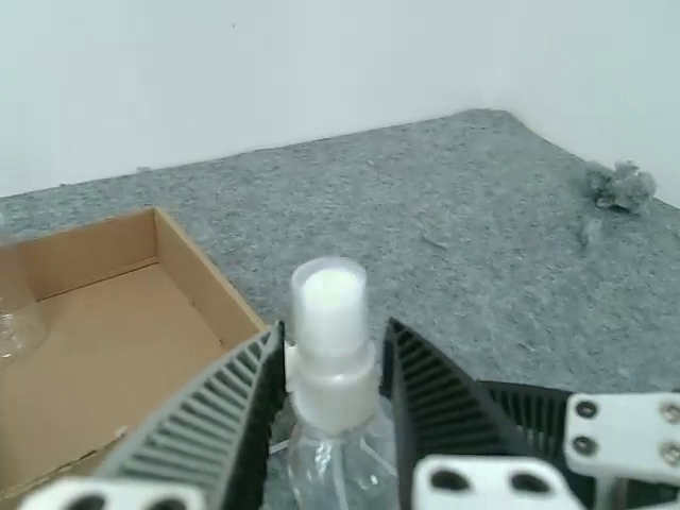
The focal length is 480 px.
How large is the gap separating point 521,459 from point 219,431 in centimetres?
5.3

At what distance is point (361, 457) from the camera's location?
15.6cm

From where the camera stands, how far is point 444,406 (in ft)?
0.30

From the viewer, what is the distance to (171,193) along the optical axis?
524 millimetres

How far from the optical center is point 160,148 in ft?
1.80

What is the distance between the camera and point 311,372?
140 mm

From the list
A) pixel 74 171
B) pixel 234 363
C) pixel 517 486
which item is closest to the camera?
pixel 517 486

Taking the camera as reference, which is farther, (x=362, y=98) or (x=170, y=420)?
(x=362, y=98)

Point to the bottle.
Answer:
(335,468)

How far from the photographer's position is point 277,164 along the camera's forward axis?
0.59m

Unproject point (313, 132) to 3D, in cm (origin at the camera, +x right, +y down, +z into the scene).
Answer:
(-3.3, -17.2, 65.2)

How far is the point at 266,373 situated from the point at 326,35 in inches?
21.40

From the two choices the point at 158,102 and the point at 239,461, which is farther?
the point at 158,102

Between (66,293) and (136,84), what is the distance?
8.99 inches

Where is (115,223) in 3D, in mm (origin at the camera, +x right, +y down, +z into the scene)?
(-183, -29, 394)

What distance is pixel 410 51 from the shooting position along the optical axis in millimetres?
647

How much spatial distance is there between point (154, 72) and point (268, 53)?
12.6 centimetres

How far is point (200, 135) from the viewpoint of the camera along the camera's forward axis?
0.57 meters
